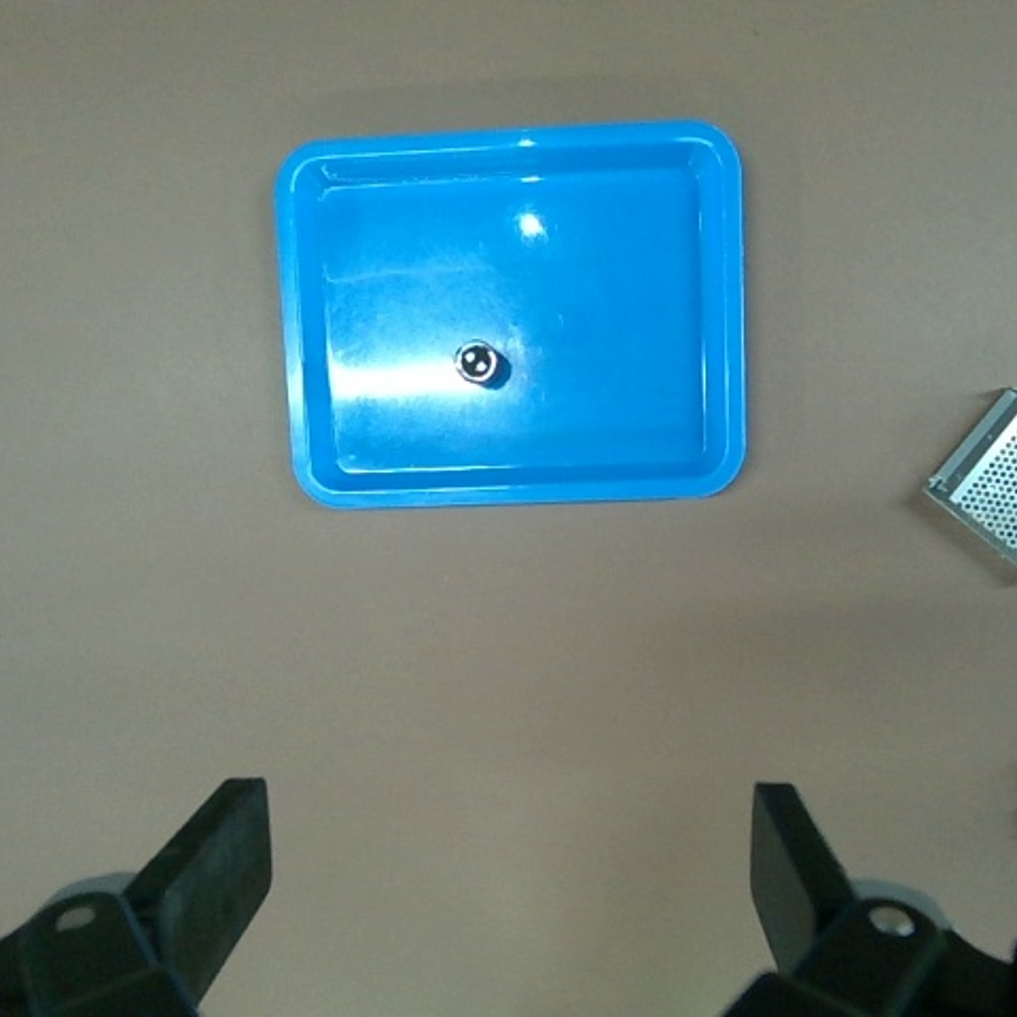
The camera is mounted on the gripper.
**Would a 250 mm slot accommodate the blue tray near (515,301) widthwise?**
No.

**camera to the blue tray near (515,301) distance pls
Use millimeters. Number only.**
616

